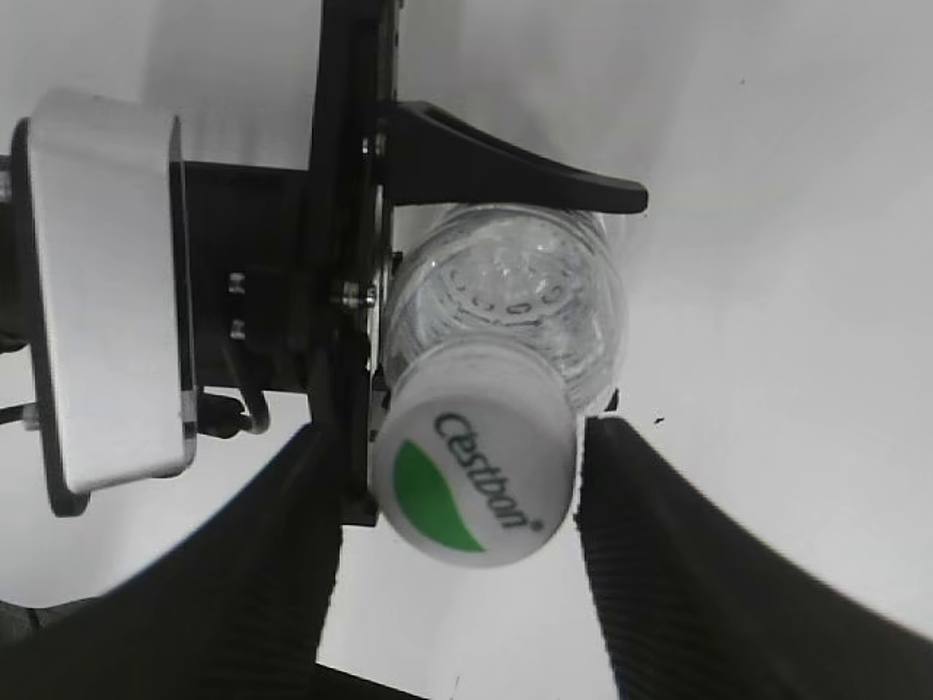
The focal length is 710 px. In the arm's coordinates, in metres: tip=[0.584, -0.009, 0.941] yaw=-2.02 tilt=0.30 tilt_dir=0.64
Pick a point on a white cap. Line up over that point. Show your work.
White cap: pixel (470, 471)
Where the gripper would land: (463, 473)
Gap right in the image ~ 0.005 m
Gap up in the image ~ 0.009 m
Image right, in the arm's axes = (cos(yaw), sin(yaw)) = (cos(-2.02), sin(-2.02)) = (-0.434, -0.901)
Image up, in the arm's axes = (-sin(yaw), cos(yaw)) = (0.901, -0.434)
Move = gap right * image right + gap up * image up = 0.005 * (-0.434, -0.901) + 0.009 * (0.901, -0.434) = (0.006, -0.008) m
Target = tip + move = (0.584, -0.009) + (0.006, -0.008) = (0.590, -0.017) m
Distance to move = sqrt(0.006**2 + (-0.008)**2) = 0.010 m
Already lined up (within 0.02 m)? 0.010 < 0.02, so yes
